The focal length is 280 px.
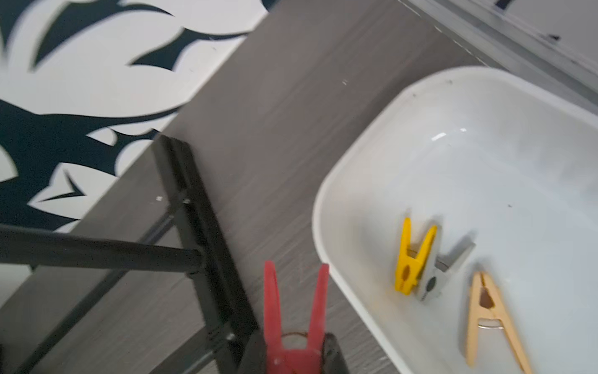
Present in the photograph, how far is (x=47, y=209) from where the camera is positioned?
1.645 ft

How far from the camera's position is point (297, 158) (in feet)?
1.02

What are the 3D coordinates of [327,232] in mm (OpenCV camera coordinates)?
(21, 31, 209)

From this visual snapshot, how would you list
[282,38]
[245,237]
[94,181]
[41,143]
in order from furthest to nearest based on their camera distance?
1. [94,181]
2. [41,143]
3. [282,38]
4. [245,237]

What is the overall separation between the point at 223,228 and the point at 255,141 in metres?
0.11

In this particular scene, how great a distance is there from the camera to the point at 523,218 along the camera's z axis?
0.20m

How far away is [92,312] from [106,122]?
26.9 centimetres

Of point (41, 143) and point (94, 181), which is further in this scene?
point (94, 181)

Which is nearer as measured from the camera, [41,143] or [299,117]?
[299,117]

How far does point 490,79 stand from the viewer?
0.18 m

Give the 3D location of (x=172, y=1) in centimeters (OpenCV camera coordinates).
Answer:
(-16.6, -22.7, 37.2)

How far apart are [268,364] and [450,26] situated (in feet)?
1.02

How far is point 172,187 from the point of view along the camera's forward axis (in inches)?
13.50

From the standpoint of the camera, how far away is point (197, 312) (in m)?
0.33

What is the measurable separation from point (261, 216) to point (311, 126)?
109mm

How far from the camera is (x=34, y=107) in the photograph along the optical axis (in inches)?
15.26

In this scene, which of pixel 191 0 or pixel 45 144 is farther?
pixel 45 144

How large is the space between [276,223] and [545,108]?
0.23 metres

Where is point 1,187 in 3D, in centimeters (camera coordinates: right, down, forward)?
(-45.9, 0.0, 44.2)

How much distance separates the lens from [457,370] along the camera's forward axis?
0.621 ft

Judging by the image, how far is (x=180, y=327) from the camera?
333 millimetres

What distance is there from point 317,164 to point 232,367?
0.19 meters

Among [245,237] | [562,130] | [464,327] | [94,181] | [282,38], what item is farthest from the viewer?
[94,181]
